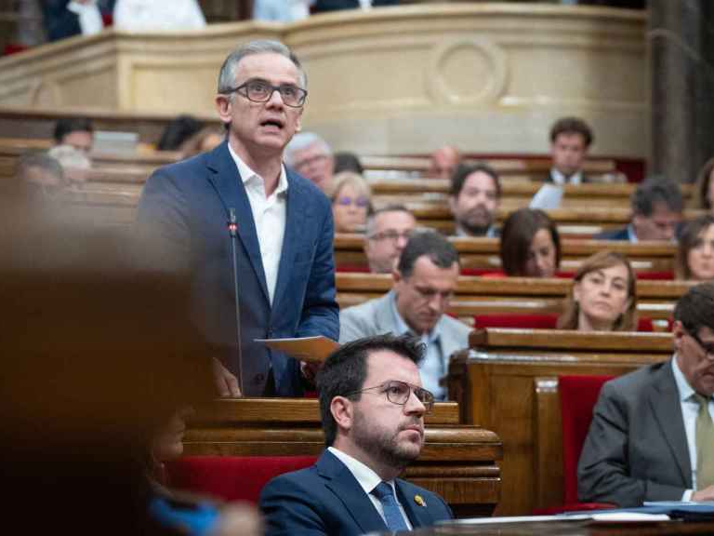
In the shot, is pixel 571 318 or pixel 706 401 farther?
pixel 571 318

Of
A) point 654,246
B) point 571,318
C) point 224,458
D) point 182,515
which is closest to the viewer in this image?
point 182,515

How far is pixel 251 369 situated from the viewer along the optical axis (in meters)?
6.35

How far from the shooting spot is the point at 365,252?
12.1m

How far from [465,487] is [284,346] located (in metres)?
0.55

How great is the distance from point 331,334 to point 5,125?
1438 centimetres

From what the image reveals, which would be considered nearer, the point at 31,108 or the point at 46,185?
the point at 46,185

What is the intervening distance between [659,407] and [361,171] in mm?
8082

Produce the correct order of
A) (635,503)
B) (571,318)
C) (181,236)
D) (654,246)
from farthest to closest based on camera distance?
1. (654,246)
2. (571,318)
3. (635,503)
4. (181,236)

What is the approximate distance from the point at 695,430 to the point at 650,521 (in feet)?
11.1

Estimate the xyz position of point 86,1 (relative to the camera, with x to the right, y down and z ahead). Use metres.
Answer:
(-2.15, -2.12, 24.49)

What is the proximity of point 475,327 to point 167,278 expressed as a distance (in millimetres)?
9196

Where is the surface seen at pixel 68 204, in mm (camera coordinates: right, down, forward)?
(-108, -24, 1147)

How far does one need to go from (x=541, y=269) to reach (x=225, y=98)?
537 cm

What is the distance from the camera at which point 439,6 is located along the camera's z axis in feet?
72.4

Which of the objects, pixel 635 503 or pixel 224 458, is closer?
pixel 224 458

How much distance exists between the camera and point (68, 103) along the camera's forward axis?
23.7 meters

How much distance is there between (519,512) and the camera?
7.90 metres

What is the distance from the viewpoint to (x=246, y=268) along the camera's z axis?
6362 millimetres

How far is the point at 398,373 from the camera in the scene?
5614 millimetres

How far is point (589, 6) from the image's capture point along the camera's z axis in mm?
22620

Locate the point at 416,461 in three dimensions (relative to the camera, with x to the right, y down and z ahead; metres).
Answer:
(0.12, 0.38, 6.01)

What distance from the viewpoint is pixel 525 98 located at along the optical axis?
2190cm
